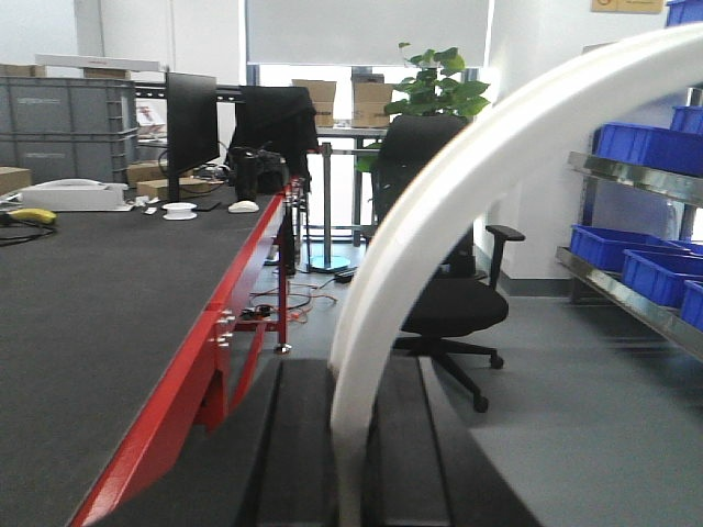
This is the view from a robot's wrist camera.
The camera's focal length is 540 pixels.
Say the depth of the white PVC pipe @ (461, 187). Answer: 0.3 ft
What is the distance between point (551, 336) and point (209, 215), measured point to point? Answer: 5.5 ft
Estimate depth: point (581, 352). Answer: 7.7 ft
Report the depth value at point (551, 336). Answer: 8.2 ft
Between point (488, 312) and point (34, 287), which is further from where the shot was taken? Answer: point (488, 312)
What distance separates point (30, 131) from the camera? Answer: 6.6 ft
Is point (512, 156) at less than 0.1 ft from the camera? Answer: nope
How far is point (209, 215) from me, looking through this camera? Answer: 5.6 ft
